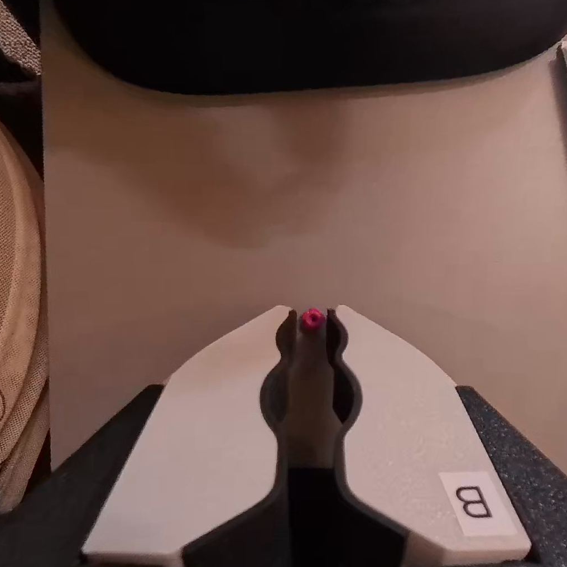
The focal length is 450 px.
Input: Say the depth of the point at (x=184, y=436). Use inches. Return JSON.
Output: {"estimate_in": 3.2}
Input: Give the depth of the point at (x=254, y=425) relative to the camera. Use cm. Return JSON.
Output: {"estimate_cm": 8.3}
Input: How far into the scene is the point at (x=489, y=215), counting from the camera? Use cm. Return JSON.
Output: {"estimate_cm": 15.0}
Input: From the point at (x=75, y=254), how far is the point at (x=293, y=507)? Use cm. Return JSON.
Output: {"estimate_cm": 11.2}
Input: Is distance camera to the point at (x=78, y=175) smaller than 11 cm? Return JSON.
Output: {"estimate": false}
